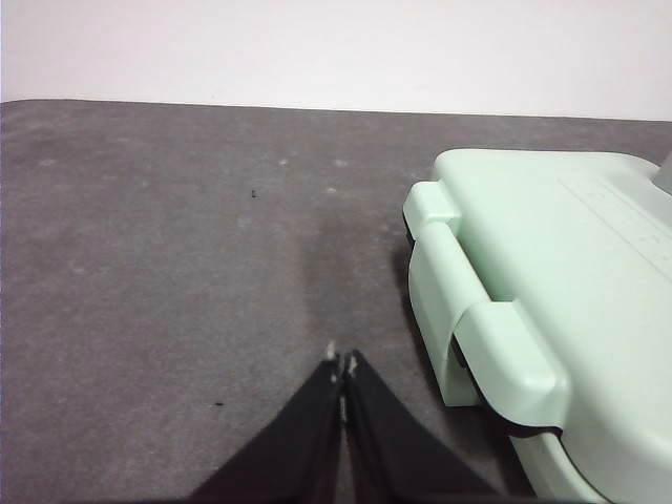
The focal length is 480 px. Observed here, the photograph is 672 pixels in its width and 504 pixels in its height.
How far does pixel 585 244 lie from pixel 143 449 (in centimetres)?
23.6

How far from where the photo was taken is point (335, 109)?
2.245 ft

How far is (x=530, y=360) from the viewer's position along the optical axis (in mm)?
183

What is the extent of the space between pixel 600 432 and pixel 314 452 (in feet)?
0.41

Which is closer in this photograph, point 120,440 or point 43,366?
point 120,440

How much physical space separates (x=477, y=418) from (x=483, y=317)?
77mm

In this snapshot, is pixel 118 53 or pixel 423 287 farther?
pixel 118 53

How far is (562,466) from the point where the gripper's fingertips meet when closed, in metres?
0.11

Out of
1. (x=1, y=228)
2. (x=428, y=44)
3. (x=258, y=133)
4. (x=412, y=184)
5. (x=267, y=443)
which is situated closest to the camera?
(x=267, y=443)

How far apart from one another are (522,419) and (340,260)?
0.21 metres

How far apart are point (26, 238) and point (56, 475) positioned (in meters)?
0.22

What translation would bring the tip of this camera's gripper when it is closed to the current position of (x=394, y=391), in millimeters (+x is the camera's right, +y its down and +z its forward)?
(27, 47, 141)

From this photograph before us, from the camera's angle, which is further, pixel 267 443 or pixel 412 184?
pixel 412 184

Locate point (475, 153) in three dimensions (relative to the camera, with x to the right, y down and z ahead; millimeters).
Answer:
(93, -70, 338)

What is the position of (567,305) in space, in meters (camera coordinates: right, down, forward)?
(0.093, 0.022, 0.200)

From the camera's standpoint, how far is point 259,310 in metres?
0.31

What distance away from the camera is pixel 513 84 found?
692 mm

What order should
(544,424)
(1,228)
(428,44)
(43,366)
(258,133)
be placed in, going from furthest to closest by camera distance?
(428,44), (258,133), (1,228), (43,366), (544,424)

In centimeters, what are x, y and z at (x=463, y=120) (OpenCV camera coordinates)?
(17.4, -19.2, 69.4)

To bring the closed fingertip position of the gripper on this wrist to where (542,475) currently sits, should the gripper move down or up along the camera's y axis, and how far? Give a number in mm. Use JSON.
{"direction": "down", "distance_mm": 58}

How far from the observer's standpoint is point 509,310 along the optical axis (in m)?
0.21

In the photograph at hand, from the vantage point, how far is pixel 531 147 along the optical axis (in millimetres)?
612

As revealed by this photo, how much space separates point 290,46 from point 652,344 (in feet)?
1.89

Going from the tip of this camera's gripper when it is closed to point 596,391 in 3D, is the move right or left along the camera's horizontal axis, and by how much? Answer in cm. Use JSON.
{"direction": "right", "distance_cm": 8.7}

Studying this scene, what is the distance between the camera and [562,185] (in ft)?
0.98

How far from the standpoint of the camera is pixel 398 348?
11.51 inches

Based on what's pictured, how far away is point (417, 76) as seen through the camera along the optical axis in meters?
0.67
